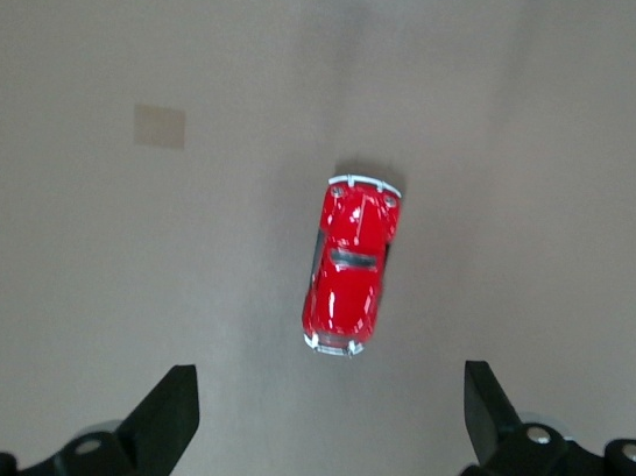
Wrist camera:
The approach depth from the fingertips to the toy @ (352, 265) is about 9.7 centimetres.
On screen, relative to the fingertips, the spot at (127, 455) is lower.
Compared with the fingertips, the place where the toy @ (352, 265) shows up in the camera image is higher.
